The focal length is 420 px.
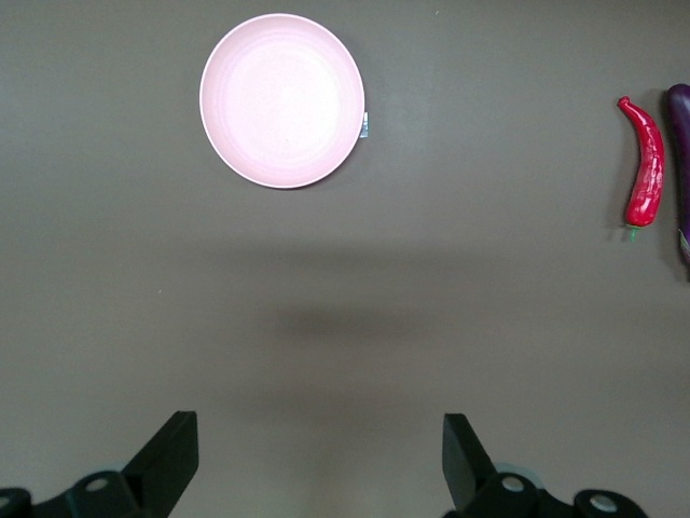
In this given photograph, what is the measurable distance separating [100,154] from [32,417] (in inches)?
16.29

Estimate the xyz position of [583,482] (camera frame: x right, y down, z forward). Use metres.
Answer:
(0.353, 0.328, 0.621)

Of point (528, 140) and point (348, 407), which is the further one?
point (348, 407)

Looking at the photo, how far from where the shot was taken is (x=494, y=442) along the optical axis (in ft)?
2.01

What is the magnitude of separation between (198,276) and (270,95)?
0.26 meters

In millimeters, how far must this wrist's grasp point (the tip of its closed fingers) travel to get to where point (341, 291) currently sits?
407

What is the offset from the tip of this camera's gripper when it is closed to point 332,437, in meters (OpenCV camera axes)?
(-0.013, 0.196, 0.454)

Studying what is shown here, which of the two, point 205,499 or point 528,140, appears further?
point 205,499

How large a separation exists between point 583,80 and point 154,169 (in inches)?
21.73

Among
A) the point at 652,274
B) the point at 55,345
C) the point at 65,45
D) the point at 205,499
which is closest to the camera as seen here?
the point at 65,45

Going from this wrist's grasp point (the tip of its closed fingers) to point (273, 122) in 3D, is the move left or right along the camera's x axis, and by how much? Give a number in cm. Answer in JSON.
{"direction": "left", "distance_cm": 8.4}

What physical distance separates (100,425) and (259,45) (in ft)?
1.93

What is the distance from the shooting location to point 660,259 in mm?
550

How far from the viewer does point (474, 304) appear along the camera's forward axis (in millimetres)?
569

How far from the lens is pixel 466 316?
57.3 cm

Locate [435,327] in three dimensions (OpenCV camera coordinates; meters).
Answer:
(0.120, 0.088, 0.578)

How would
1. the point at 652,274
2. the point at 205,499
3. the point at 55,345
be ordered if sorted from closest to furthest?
1. the point at 652,274
2. the point at 55,345
3. the point at 205,499

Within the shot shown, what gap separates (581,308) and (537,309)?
0.06 metres

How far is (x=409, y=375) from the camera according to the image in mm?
593

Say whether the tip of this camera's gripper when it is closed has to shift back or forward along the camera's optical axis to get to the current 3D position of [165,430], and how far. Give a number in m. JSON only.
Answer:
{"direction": "back", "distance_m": 0.031}

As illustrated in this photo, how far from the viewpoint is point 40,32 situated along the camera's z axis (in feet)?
1.69

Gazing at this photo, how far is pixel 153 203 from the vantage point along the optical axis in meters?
0.55

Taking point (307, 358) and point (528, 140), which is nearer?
point (528, 140)

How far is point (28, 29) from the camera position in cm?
51.3

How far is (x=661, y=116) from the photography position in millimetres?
513

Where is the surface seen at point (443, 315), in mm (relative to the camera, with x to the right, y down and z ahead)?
(131, 71, 574)

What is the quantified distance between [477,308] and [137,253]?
0.47 metres
